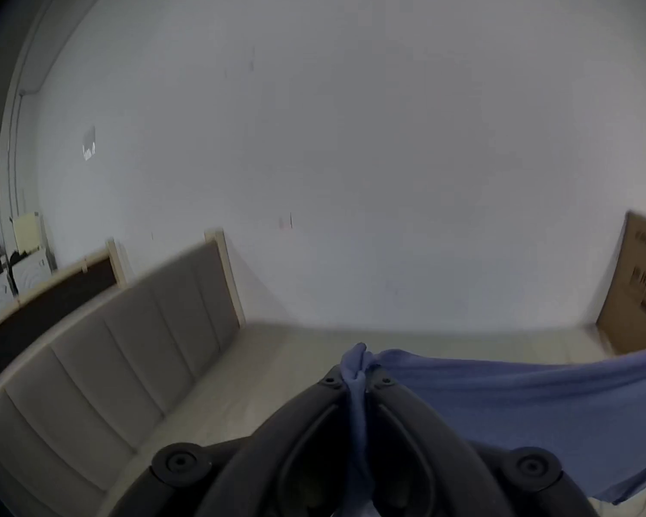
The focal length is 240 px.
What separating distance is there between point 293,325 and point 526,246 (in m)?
0.830

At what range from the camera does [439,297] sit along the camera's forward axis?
2.296ft

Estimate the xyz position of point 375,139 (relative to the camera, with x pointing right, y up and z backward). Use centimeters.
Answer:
(13.4, 31.9, -59.5)

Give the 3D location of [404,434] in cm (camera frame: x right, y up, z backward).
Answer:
(2.3, -5.3, -5.8)

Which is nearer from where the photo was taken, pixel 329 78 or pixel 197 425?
pixel 197 425

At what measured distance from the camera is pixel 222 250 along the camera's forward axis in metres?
0.826

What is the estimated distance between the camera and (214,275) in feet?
2.546

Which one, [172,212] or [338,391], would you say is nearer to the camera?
[338,391]

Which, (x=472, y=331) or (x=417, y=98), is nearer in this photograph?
(x=417, y=98)

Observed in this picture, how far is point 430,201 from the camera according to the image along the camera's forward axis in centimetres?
61.1

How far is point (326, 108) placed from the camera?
0.600 m

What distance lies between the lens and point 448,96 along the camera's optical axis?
493 millimetres

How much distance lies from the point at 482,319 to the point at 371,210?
52.2 cm

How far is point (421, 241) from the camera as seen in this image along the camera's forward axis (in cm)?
65.7

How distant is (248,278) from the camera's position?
34.30 inches

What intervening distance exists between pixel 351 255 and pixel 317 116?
0.419 m

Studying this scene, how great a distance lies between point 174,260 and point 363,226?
0.554 meters

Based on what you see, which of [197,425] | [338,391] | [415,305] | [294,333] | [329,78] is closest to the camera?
[338,391]

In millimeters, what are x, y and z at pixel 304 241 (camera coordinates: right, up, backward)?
(-57, 53, -761)

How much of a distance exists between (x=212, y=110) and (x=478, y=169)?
85.0 cm

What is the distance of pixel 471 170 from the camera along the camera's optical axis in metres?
0.546

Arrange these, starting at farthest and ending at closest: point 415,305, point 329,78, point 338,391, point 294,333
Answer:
1. point 294,333
2. point 415,305
3. point 329,78
4. point 338,391

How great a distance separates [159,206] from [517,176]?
1.279m
